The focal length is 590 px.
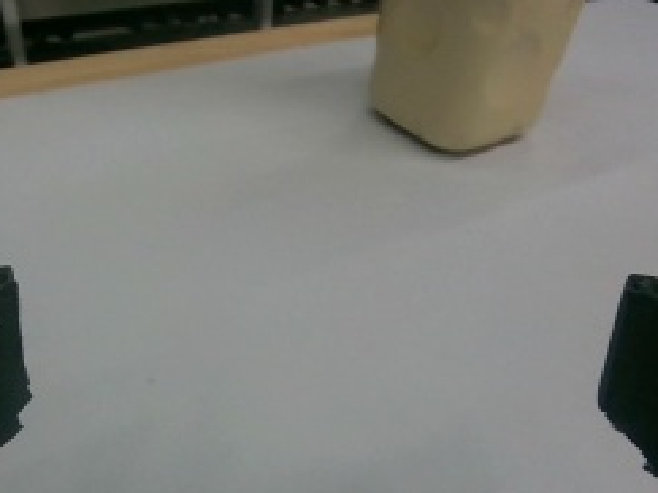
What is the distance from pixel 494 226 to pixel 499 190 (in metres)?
0.034

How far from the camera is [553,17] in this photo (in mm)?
313

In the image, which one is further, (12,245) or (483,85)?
(483,85)

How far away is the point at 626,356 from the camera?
0.293 feet

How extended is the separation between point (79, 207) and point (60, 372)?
0.328ft

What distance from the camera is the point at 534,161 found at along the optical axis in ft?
1.161

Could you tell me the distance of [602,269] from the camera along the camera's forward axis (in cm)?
27.9

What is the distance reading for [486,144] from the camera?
0.361 metres

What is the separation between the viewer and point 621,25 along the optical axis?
575 millimetres

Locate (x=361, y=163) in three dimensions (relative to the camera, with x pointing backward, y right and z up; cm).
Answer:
(-32.8, 1.7, 4.5)

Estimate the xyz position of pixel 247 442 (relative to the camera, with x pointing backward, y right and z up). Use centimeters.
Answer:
(-18.2, -2.6, -6.2)

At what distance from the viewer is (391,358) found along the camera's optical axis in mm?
218

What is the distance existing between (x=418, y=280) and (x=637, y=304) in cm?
16.9

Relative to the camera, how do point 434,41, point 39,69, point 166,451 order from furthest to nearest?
point 39,69, point 434,41, point 166,451

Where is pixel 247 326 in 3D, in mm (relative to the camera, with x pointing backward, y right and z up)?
(-221, -31, -30)

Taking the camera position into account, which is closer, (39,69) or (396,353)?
(396,353)

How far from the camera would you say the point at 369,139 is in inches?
13.85

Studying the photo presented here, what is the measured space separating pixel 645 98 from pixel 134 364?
1.326 ft

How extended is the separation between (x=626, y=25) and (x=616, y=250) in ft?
1.227

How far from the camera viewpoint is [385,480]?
0.179 meters

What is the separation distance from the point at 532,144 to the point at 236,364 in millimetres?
244

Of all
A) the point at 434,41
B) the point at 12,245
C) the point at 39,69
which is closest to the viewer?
the point at 12,245

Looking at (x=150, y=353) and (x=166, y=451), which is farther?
(x=150, y=353)
